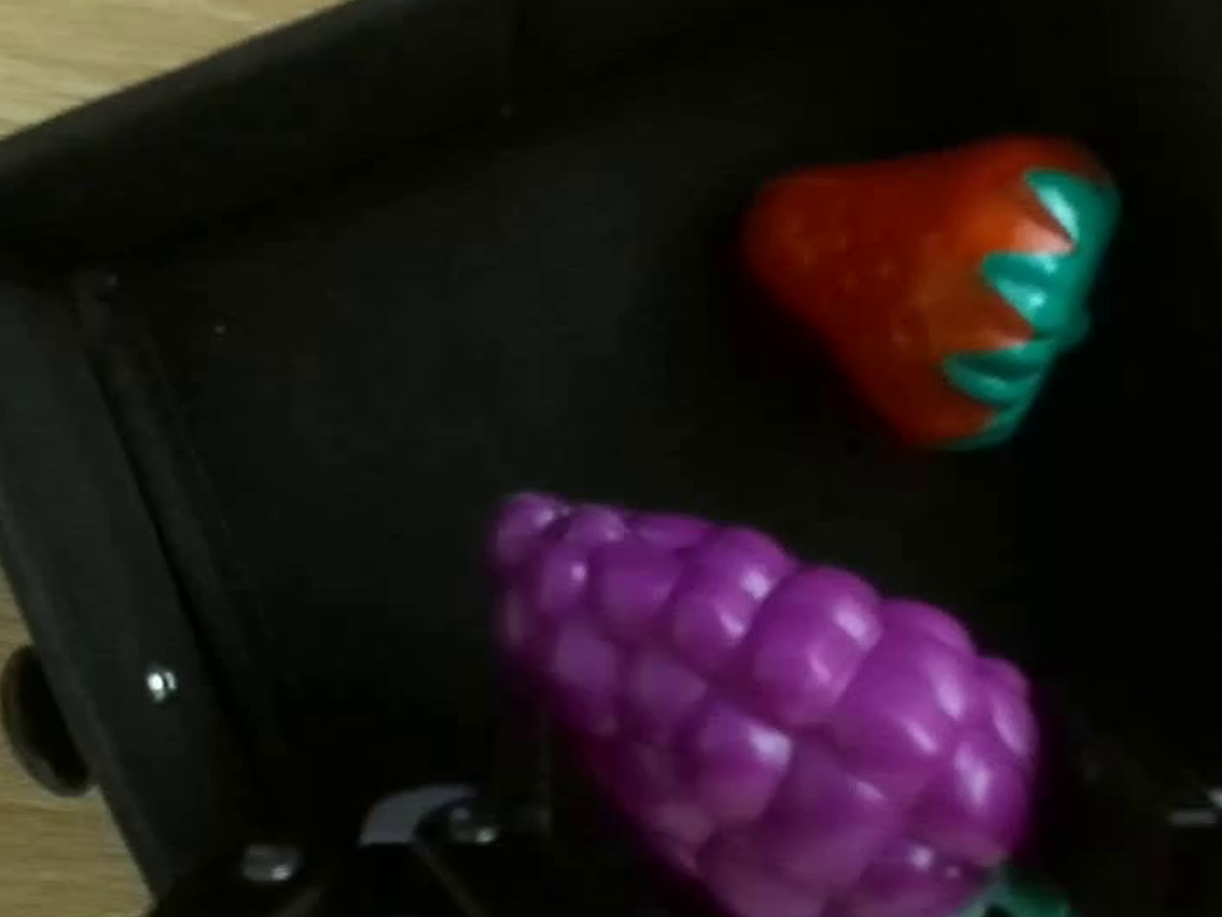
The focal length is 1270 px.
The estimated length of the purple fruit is 0.067 m.
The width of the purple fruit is 0.038 m.
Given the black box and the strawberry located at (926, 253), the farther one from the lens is the black box.
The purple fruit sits 0.141 m from the camera.
